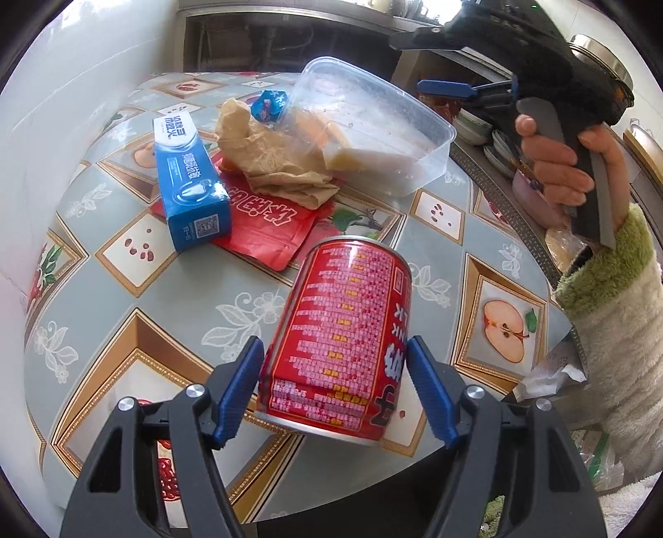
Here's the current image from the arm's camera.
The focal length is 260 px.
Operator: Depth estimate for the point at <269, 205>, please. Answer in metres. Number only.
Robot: 0.205
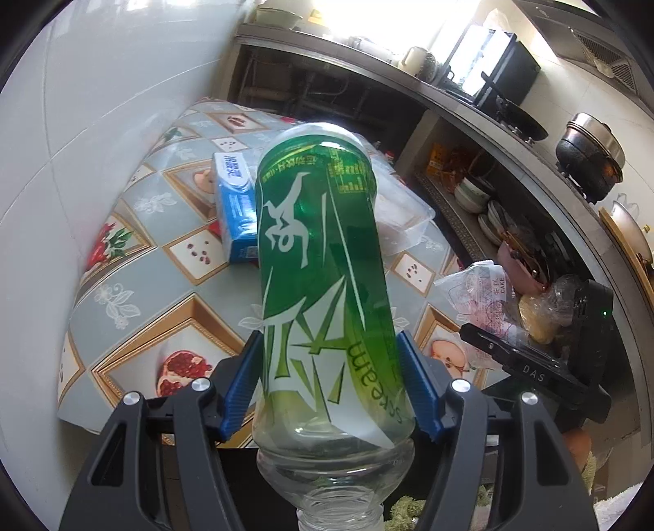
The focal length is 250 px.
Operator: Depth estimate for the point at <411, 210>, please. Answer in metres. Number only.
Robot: 0.299
